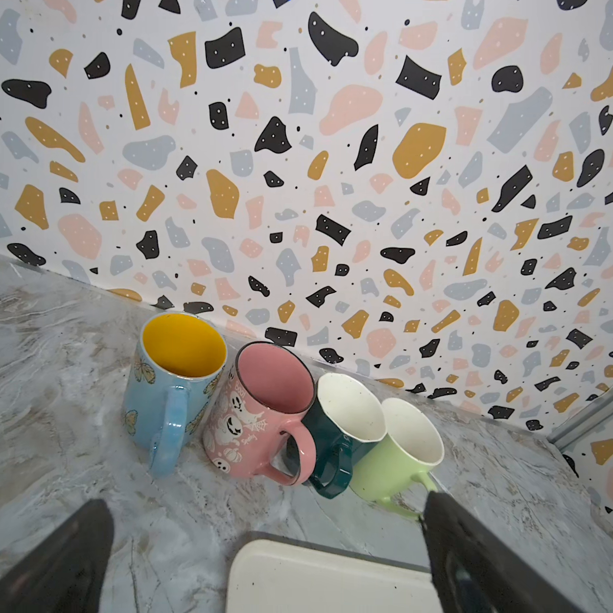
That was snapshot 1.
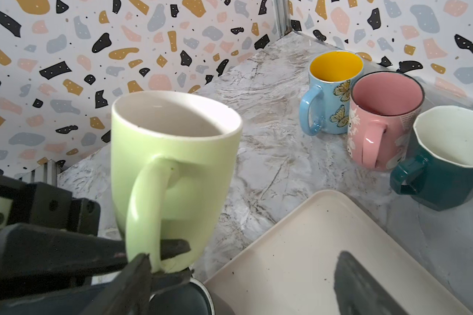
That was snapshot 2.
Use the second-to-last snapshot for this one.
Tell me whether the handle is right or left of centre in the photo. left
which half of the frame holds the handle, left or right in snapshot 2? right
